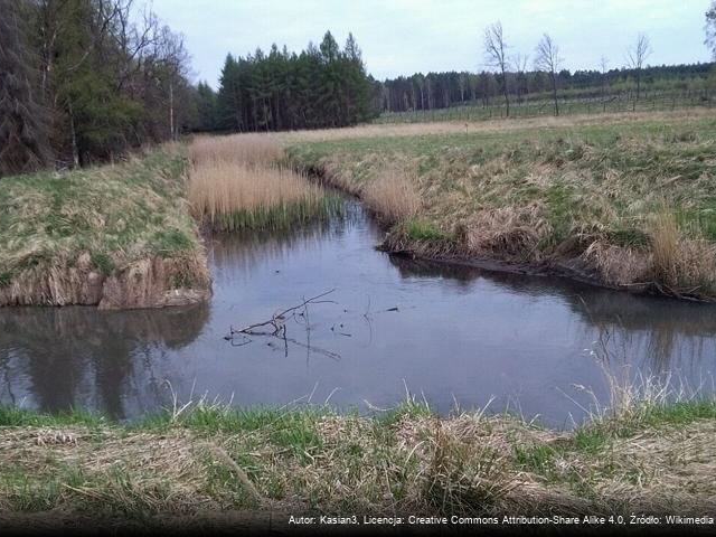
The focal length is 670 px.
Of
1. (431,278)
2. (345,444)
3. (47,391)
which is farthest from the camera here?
(431,278)

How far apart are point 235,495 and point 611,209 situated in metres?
9.56

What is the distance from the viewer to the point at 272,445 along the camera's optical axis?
3750 millimetres

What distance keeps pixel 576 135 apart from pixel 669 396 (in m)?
15.5

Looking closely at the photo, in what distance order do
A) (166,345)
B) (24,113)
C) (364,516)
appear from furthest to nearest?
(24,113) > (166,345) > (364,516)

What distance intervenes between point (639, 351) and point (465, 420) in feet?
12.8

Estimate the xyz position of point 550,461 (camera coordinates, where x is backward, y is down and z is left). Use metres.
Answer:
(-3.53, 1.00, -0.99)

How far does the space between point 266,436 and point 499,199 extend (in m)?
10.0

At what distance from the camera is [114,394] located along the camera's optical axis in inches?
245

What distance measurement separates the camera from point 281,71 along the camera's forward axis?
63.2 metres

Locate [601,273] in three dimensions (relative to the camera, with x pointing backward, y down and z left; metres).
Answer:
(-10.19, 0.07, -3.61)

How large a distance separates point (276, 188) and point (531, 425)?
12.8 m

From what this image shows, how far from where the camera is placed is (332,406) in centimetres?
532

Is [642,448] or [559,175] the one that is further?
[559,175]

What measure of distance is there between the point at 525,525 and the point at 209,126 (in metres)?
72.0

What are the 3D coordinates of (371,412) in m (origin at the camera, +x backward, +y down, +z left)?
(-5.11, 1.09, -0.10)

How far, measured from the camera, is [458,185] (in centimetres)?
1483

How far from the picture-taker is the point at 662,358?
7047mm

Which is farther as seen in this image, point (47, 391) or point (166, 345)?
point (166, 345)

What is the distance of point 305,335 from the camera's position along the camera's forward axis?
7920 millimetres

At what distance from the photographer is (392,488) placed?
3218 mm

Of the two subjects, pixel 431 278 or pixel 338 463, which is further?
pixel 431 278

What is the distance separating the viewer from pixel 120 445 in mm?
3839
